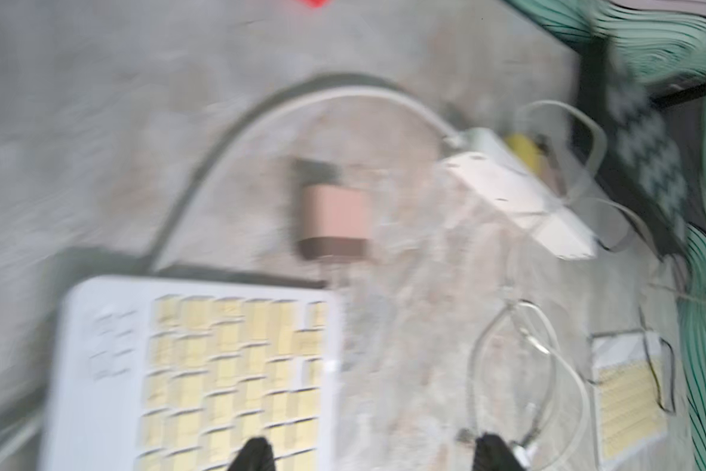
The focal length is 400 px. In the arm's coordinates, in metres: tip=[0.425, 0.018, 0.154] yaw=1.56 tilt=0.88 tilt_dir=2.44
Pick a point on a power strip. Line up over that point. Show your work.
Power strip: at (500, 173)
Where the gripper would land: (197, 369)
Error right in the picture ≈ 0.235 m
Error up in the picture ≈ 0.137 m
Picture right, in the arm's axes = (cos(yaw), sin(yaw)) = (cos(1.56), sin(1.56)) = (0.011, 1.000)
Picture up, in the arm's axes = (-sin(yaw), cos(yaw)) = (-1.000, 0.011)
Move = error right × picture right + error up × picture up = 0.235 × (0.011, 1.000) + 0.137 × (-1.000, 0.011) = (-0.134, 0.237) m
Goal = tip + move = (0.425, 0.018) + (-0.134, 0.237) = (0.291, 0.255) m
Length of the move = √((-0.134)² + 0.237²) = 0.272 m
Lined up before moving (within 0.02 m)? 0.272 ≥ 0.02, so no
